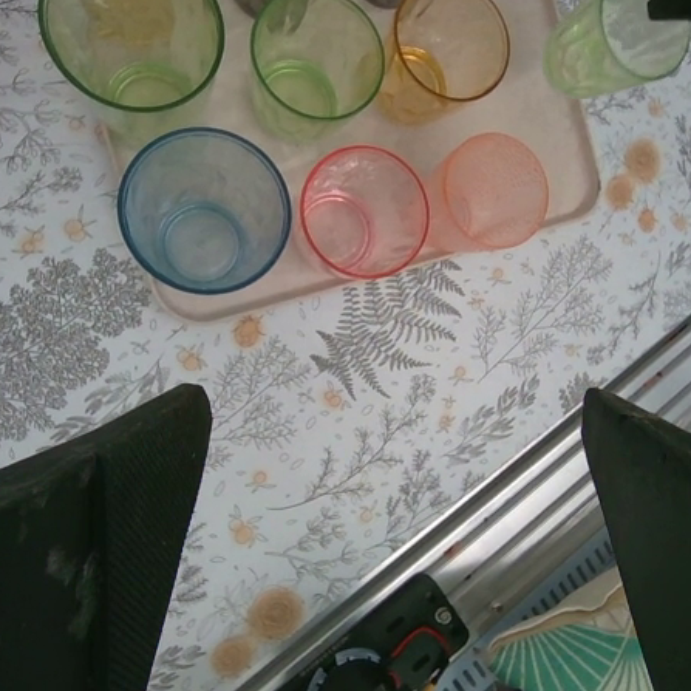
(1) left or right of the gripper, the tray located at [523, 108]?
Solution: Right
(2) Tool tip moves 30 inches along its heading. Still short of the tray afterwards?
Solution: No
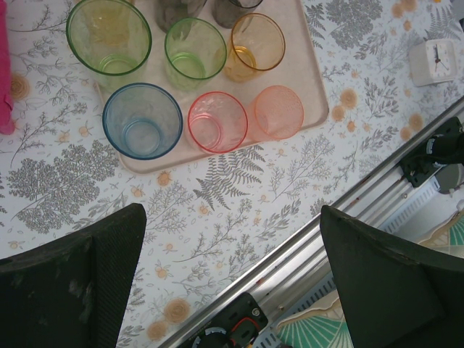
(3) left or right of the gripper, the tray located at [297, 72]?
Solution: Right
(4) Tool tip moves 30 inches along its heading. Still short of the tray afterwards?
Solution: No
